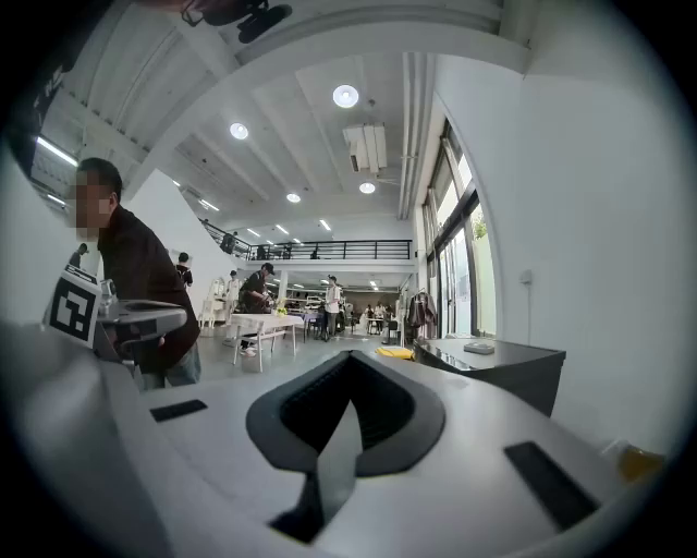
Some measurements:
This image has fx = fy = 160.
Say which is more distant from the camera: the spot at pixel (225, 392) or the spot at pixel (412, 257). Answer in a sentence. Seen from the camera, of the spot at pixel (225, 392) and the spot at pixel (412, 257) the further one is the spot at pixel (412, 257).
Which is at less depth: the spot at pixel (255, 185) or the spot at pixel (273, 351)? Answer in a sentence. Depth-wise, of the spot at pixel (255, 185) and the spot at pixel (273, 351), the nearer is the spot at pixel (273, 351).
What is the depth value of the spot at pixel (240, 157)? Answer in a sentence. The camera sees the spot at pixel (240, 157) at a depth of 452 cm.
depth from camera for the spot at pixel (328, 225)
Answer in a sentence. From the lens, the spot at pixel (328, 225) is about 664 cm away.
